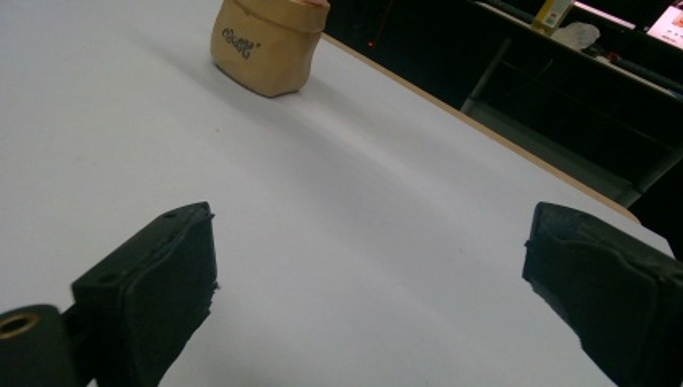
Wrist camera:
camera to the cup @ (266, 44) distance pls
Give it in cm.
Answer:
Roughly 26.1 centimetres.
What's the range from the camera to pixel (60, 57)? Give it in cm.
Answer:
Roughly 23.0 centimetres.
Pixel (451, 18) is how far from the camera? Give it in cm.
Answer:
Roughly 156.0 centimetres.
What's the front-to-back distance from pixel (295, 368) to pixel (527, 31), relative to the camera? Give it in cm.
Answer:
Roughly 83.2 centimetres.
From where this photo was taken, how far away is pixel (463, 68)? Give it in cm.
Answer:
Roughly 154.7 centimetres.
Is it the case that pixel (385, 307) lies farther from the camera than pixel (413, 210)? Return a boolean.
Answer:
False
